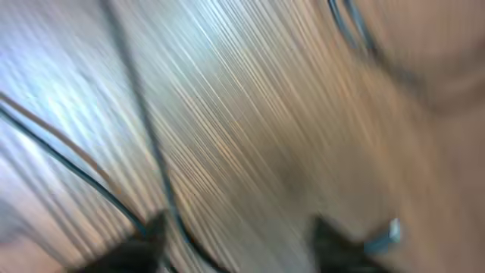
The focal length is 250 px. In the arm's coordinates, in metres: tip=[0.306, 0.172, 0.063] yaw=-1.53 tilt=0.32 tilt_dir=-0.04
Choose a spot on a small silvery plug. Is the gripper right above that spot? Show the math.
Small silvery plug: at (383, 239)
Going straight down, the gripper lands at: (239, 169)
Error right in the image ≈ 0.109 m
Error up in the image ≈ -0.054 m
Image right, in the arm's axes = (cos(yaw), sin(yaw)) = (cos(-1.53), sin(-1.53)) = (0.041, -0.999)
Image up, in the arm's axes = (-sin(yaw), cos(yaw)) = (0.999, 0.041)
Move = error right · image right + error up · image up = 0.109 · (0.041, -0.999) + (-0.054) · (0.999, 0.041) = (-0.049, -0.111) m
Goal = tip + move = (0.306, 0.172) + (-0.049, -0.111) = (0.257, 0.061) m
Length of the move = √((-0.049)² + (-0.111)²) = 0.121 m
Lined up (within 0.02 m)? 0.121 ≥ 0.02, so no
